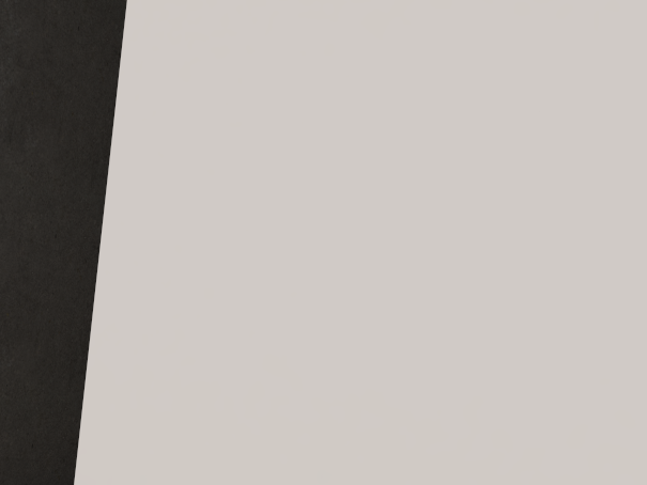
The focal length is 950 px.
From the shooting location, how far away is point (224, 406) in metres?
1.69

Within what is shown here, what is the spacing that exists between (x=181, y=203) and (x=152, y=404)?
0.37 metres

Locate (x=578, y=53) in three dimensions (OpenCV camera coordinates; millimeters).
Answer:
(409, -303, 1513)

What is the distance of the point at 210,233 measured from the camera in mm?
1729

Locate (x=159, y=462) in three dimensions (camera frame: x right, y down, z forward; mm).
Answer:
(-297, 400, 1733)

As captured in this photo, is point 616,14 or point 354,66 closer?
point 616,14

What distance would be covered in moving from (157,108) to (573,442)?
96 centimetres

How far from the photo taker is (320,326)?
64.5 inches

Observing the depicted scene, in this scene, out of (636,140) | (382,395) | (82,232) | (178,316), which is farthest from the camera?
(82,232)

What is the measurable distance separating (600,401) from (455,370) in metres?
0.24

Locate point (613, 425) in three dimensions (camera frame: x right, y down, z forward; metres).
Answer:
(0.45, 0.28, 1.45)

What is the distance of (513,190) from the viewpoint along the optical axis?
153 centimetres

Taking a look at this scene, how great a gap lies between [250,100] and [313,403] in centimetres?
55

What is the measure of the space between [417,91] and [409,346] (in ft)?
1.42

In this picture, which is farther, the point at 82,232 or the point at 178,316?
the point at 82,232

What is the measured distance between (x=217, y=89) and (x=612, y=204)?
73 centimetres

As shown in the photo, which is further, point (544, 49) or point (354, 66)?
point (354, 66)

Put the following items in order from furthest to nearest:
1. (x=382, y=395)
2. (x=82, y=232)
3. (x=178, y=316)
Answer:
(x=82, y=232), (x=178, y=316), (x=382, y=395)

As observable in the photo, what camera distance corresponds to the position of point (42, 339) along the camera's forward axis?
453 centimetres

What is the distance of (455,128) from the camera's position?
1578 mm

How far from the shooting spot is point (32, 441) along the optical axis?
4.53 metres

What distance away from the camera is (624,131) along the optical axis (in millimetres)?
1478

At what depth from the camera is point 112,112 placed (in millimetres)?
4918
